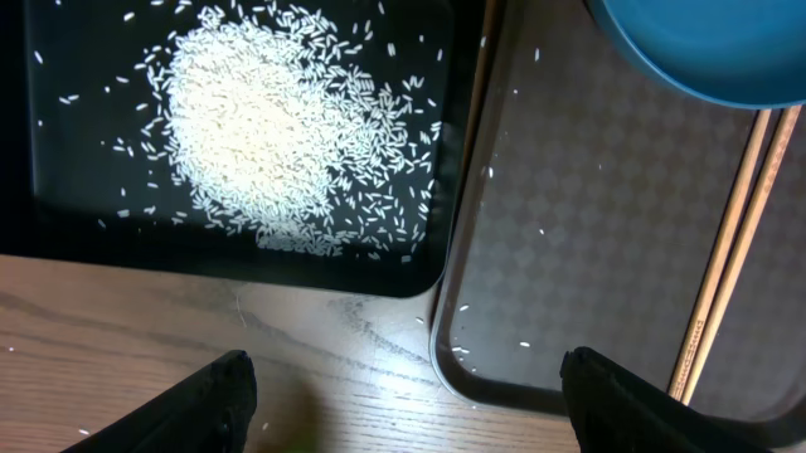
**To grab the black tray at [608, 155], do I steer left or right?**
Right.

**How far in front of the end effector tip, along its axis, is the black tray at [608, 155]? A rough figure will do. Don't use digits.**
Eighteen centimetres.

